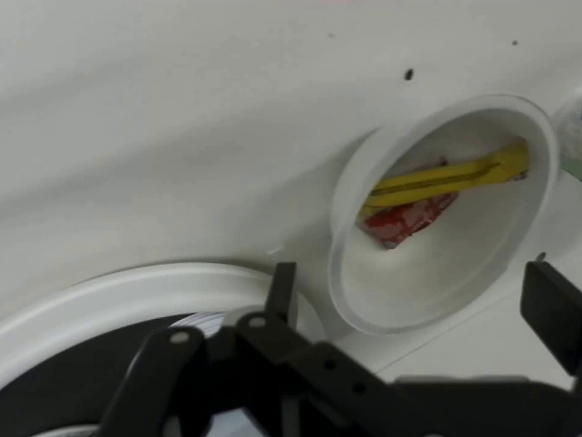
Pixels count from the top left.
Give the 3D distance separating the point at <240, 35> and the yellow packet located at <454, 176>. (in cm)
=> 12.8cm
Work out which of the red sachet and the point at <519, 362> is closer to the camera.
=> the red sachet
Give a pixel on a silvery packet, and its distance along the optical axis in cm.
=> not visible
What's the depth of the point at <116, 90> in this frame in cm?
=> 18.6cm
